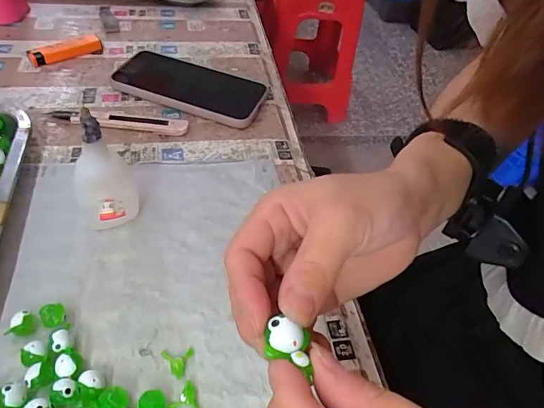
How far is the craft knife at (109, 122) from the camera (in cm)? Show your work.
Opposite edges: (47, 114), (188, 128)
Real size parallel to the image plane: about 13.7 cm
Size in the image = sqrt((188 - 47)^2 + (128 - 114)^2) = 142 px
Focal length: about 420 px
Distance from the camera = focal length * real size / size in the image = 420 * 13.7 / 142 = 40.5 cm
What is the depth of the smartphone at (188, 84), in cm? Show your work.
Opposite edges: (116, 69), (259, 109)
Real size parallel to the image plane: about 16.1 cm
Size in the image = sqrt((259 - 116)^2 + (109 - 69)^2) = 148 px
Distance from the camera = focal length * real size / size in the image = 420 * 16.1 / 148 = 45.7 cm
